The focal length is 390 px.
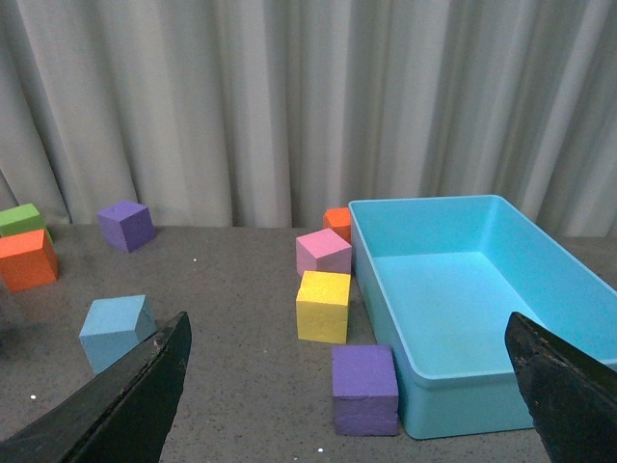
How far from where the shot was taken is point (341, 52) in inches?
23.03

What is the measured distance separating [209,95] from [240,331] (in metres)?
0.375

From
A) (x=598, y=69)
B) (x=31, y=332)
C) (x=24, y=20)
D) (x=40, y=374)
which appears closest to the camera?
(x=40, y=374)

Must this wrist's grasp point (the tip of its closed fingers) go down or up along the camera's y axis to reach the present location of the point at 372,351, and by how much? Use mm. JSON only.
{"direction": "down", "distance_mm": 93}

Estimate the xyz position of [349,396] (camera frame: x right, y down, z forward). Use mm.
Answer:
(36, 144, 343)

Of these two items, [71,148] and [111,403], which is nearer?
[111,403]

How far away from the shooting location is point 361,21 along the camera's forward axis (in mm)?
579

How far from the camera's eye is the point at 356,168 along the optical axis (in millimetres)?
706

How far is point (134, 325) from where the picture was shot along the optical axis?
41.5 centimetres

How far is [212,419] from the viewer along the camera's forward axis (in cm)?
38.6

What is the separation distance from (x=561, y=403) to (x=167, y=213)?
737 mm

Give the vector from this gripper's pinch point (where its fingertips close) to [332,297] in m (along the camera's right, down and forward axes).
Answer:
(0.019, 0.049, 0.351)

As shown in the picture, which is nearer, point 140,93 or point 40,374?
point 40,374

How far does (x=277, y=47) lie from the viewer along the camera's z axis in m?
0.580

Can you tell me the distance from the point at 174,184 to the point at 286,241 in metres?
0.231

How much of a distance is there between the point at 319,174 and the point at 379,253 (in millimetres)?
186

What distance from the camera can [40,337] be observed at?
48.6cm

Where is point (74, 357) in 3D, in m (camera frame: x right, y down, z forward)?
(-0.281, 0.145, 0.456)

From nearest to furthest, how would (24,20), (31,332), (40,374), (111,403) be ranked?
1. (111,403)
2. (40,374)
3. (31,332)
4. (24,20)

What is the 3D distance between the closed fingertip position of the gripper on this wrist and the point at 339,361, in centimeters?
29.3

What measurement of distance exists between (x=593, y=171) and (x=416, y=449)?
1.906ft

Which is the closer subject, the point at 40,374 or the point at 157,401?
the point at 157,401

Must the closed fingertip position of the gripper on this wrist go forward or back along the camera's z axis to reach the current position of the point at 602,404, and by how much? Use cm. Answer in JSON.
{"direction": "back", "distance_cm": 3.0}

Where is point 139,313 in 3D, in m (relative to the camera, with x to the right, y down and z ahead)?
(-0.192, 0.087, 0.432)

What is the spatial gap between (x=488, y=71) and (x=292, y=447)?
0.614 metres

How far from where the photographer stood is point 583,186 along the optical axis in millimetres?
678

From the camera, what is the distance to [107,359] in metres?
0.424
